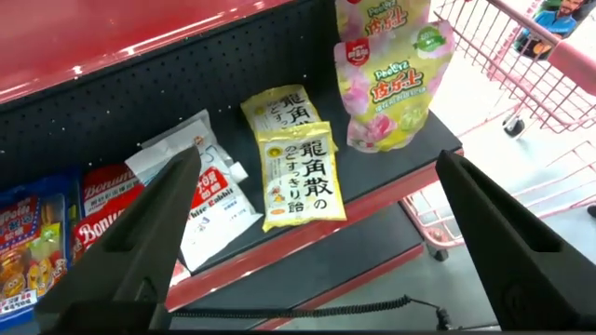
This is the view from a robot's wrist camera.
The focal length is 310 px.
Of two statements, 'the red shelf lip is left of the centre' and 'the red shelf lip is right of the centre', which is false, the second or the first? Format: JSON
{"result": "the second"}
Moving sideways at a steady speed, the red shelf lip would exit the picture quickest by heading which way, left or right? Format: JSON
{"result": "left"}
